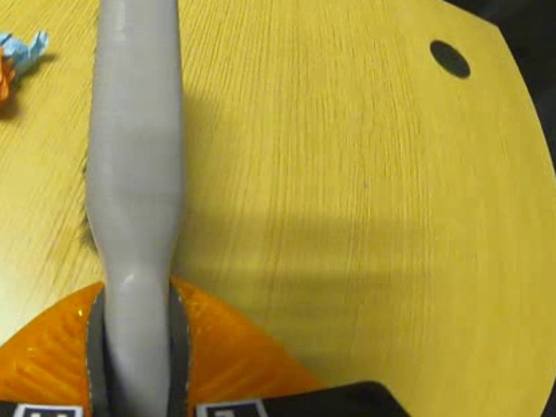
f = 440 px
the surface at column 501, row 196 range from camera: 0.329 m
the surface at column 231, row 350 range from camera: 0.107 m
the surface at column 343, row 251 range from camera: 0.246 m
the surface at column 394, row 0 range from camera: 0.406 m
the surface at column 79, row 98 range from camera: 0.224 m
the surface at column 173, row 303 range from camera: 0.122 m
